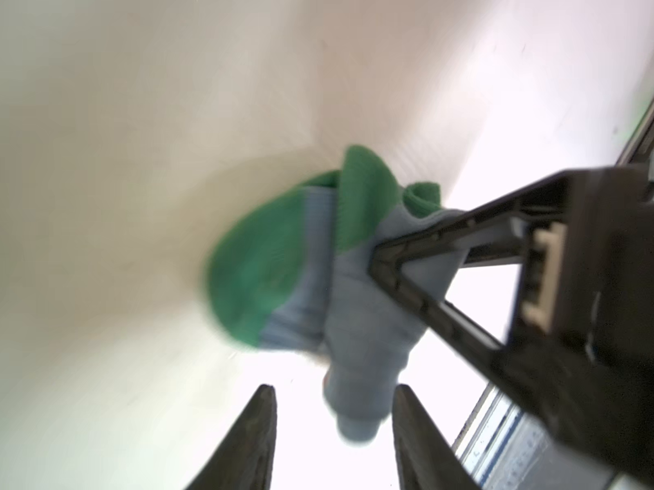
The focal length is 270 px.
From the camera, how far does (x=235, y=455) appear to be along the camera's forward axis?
0.065 metres

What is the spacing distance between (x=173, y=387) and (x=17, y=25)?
13.5 cm

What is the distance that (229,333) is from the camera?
0.438 ft

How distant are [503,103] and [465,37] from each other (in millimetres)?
47

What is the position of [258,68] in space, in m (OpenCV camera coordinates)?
(-0.028, -0.068, 0.114)

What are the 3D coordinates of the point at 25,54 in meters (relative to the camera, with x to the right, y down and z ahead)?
(-0.095, -0.056, 0.089)

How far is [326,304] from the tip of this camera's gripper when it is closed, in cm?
4.5

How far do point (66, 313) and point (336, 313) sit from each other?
0.106 m

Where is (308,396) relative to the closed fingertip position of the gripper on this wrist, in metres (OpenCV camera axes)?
(-0.013, 0.033, 0.068)

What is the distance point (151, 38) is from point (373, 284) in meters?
0.122

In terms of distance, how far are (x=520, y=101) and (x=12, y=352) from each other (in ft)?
0.934

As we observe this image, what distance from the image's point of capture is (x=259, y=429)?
0.246 feet

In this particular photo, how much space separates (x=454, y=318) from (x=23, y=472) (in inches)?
7.06

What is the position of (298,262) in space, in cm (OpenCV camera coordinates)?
(-1.3, 0.8, 12.7)

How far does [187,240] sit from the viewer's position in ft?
0.390

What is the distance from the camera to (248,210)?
0.125 meters

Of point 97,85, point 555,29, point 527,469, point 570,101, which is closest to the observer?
point 97,85

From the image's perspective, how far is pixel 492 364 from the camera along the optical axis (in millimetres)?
77

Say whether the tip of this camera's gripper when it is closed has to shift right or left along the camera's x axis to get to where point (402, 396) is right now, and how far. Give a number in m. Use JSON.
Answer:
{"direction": "right", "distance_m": 0.021}

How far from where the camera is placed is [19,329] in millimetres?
105

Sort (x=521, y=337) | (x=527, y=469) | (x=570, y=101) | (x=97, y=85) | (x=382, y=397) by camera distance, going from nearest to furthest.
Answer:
(x=521, y=337)
(x=97, y=85)
(x=382, y=397)
(x=570, y=101)
(x=527, y=469)

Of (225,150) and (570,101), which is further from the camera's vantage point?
(570,101)

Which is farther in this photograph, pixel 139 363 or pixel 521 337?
pixel 139 363

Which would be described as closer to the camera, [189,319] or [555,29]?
[189,319]

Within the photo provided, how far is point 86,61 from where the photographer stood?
0.095m

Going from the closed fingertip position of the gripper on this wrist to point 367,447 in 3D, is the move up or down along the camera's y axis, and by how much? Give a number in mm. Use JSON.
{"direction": "down", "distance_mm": 82}

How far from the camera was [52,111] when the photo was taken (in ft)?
0.310
